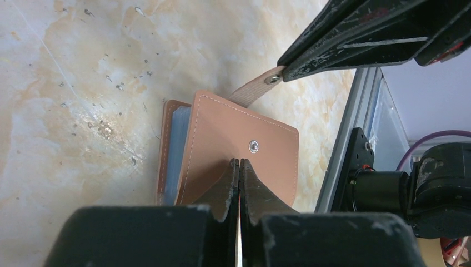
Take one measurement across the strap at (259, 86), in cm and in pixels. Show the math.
Physical span ≈ 1.3 cm
Opposite edges: (253, 78), (264, 93)
Apparent span = √((264 − 253)² + (93 − 78)²) = 19 px
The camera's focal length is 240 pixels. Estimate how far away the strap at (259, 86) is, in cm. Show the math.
Depth = focal length × physical span / apparent span = 240 × 1.3 / 19 = 16.4 cm
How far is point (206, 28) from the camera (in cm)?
18.6
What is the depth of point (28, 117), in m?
0.106
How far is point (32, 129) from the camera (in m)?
0.107
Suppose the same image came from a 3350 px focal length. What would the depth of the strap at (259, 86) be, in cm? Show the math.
Depth = focal length × physical span / apparent span = 3350 × 1.3 / 19 = 229.2 cm
